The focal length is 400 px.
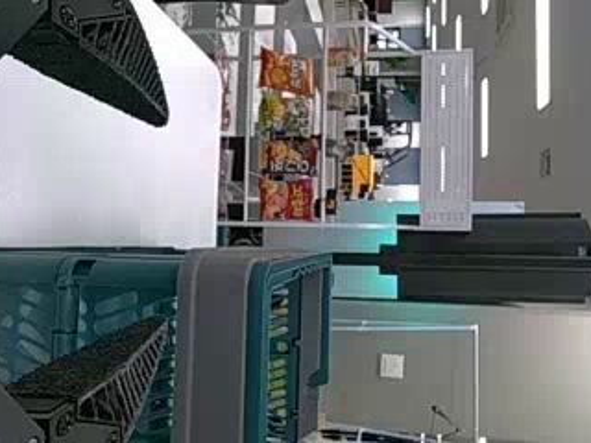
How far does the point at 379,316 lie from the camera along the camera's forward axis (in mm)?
2221

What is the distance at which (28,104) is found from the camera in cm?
38.4

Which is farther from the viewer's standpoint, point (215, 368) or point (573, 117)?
point (573, 117)

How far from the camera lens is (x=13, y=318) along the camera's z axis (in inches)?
11.77

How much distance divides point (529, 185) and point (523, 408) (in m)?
2.80

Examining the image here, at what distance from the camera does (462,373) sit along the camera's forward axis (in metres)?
2.09

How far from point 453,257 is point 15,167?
1.34m

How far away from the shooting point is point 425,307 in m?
2.17

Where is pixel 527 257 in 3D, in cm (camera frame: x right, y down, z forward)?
(82.1, 12.8, 135.4)

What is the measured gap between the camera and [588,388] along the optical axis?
1940 millimetres

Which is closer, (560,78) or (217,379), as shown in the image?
(217,379)

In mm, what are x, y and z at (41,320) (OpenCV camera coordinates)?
(-177, 69, 292)

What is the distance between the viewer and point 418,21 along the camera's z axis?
261.07 inches

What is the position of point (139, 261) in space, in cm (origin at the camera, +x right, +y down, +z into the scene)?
(-10.7, 2.7, 28.4)

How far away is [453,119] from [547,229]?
549 mm

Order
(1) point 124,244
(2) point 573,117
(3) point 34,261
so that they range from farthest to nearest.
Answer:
(2) point 573,117
(1) point 124,244
(3) point 34,261

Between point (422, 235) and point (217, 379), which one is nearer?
point (217, 379)

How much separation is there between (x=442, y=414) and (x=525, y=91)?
13.028 ft

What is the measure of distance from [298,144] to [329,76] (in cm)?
30.3

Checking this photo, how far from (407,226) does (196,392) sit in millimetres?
1374

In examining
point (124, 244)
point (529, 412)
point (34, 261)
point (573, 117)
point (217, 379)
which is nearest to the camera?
point (217, 379)

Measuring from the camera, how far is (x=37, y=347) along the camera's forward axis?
0.966ft

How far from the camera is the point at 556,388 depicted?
1976mm
